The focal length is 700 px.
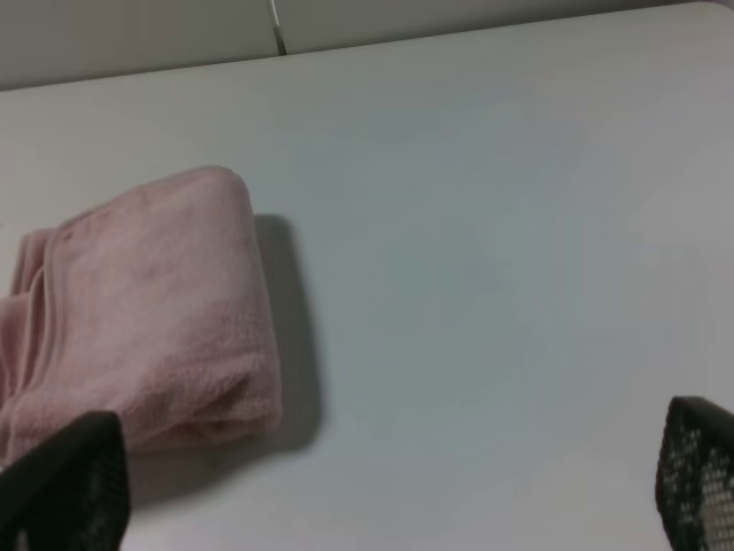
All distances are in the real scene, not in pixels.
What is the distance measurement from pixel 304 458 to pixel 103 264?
18.3cm

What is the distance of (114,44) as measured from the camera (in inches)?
25.37

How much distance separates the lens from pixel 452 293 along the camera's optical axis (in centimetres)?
46.9

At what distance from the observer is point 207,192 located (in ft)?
1.548

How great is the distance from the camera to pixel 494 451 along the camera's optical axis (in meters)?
0.396

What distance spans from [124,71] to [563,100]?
40.5cm

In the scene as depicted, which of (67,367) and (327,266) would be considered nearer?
(67,367)

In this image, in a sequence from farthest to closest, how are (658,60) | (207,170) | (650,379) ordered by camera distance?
(658,60) → (207,170) → (650,379)

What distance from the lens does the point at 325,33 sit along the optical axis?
65.0cm

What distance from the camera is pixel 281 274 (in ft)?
1.619

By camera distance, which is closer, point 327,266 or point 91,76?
point 327,266

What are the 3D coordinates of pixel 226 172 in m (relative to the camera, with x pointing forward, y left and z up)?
(0.487, 0.100, 0.072)

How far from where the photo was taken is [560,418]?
15.94 inches

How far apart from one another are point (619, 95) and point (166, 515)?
1.529ft

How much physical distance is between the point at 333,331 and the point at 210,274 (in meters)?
0.088

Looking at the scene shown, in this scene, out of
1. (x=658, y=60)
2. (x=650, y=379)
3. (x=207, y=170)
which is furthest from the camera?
(x=658, y=60)

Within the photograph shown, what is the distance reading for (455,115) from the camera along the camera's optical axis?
1.921 ft

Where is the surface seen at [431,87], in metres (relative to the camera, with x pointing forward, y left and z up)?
(0.612, -0.054, 0.165)

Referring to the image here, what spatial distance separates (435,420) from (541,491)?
0.070 m

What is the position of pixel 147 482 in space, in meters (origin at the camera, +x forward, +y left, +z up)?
(0.405, 0.128, -0.118)

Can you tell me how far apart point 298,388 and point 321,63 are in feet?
1.125

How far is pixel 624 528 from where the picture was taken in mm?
363

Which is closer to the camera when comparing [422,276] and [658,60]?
[422,276]
